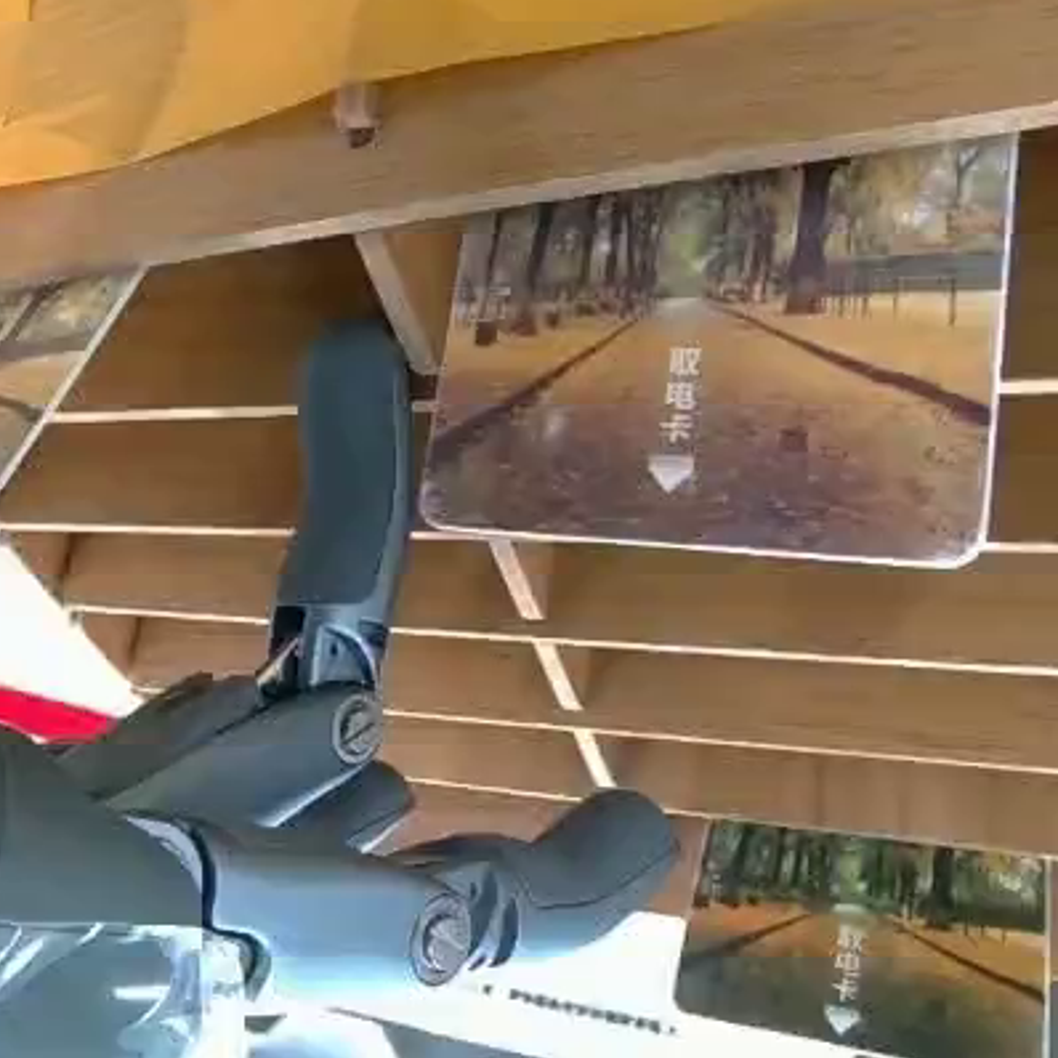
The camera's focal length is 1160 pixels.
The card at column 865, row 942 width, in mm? 32 mm.
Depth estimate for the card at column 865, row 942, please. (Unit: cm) 17.2 cm.
